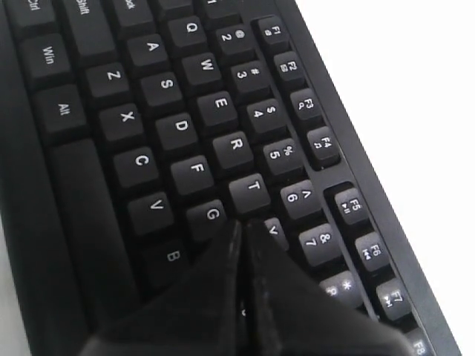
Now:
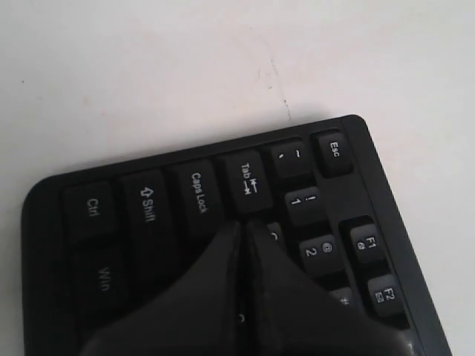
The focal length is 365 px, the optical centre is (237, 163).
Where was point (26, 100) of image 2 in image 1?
out of view
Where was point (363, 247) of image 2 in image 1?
[270, 34]
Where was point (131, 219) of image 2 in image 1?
[68, 12]
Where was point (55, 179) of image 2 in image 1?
out of view
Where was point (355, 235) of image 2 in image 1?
[262, 25]
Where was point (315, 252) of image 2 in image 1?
[229, 37]
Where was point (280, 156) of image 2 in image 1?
out of view
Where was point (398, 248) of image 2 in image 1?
[299, 37]
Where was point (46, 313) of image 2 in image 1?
[0, 85]
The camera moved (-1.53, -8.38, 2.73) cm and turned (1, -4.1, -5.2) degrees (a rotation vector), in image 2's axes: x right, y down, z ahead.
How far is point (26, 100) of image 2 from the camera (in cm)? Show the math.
In image 1: out of view, so can't triangulate
Depth ≈ 15.4 cm
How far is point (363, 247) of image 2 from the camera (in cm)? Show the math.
In image 1: (270, 34)
Lens distortion: small
Corrected for the turn = (270, 34) rotated by (-1, 4.1, 5.2) degrees = (308, 45)
Disparity in y = 45 − 247 = -202 px
Pixels from centre = 45 − 163 = -118 px
Depth = (focal length × move down − pixels from centre × move ahead) ÷ disparity = (365 × (-8.38) − (-118) × 2.73) ÷ (-202) = (-3058.7 − (-322.14)) ÷ (-202) = -2736.56 ÷ (-202) = 13.5 cm
